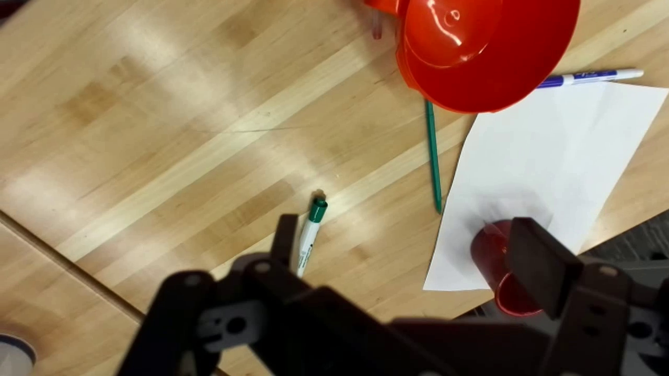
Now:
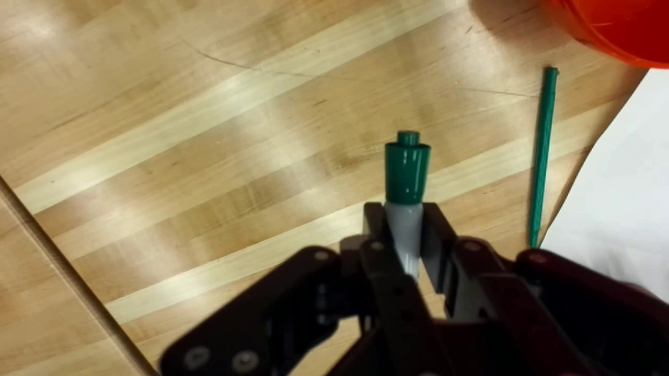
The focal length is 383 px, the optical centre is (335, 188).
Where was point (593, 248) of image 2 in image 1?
[479, 202]
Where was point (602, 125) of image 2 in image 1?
[468, 127]
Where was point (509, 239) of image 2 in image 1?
[424, 208]
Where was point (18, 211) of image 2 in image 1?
[61, 262]
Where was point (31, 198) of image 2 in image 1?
[70, 251]
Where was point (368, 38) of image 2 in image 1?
[302, 98]
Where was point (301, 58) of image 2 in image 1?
[257, 119]
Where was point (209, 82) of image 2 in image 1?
[193, 146]
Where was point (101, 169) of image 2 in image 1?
[122, 220]
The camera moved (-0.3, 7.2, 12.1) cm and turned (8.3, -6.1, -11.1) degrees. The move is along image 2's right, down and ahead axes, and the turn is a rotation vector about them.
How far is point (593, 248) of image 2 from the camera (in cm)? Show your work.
In image 1: (479, 202)
Lens distortion: small
Without the rotation = (479, 202) rotated by (-8.3, 6.1, 11.1) degrees = (520, 294)
Shift in x = 520 - 593 = -73 px
Pixels from centre = 520 - 335 = 185 px
Depth = (focal length × move right - pixels from centre × move ahead) / shift = (383 × (-0.3) - 185 × 12.1) / (-73) = (-114.9 - 2238.5) / (-73) = -2353.4 / (-73) = 32.2 cm
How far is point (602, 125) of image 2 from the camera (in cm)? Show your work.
In image 1: (468, 127)
Lens distortion: small
Without the rotation = (468, 127) rotated by (-8.3, 6.1, 11.1) degrees = (519, 213)
Shift in y = 213 - 125 = 88 px
Pixels from centre = 213 - 188 = 25 px
Depth = (focal length × move down - pixels from centre × move ahead) / shift = (383 × 7.2 - 25 × 12.1) / 88 = (2757.6 - 302.5) / 88 = 2455.1 / 88 = 27.9 cm
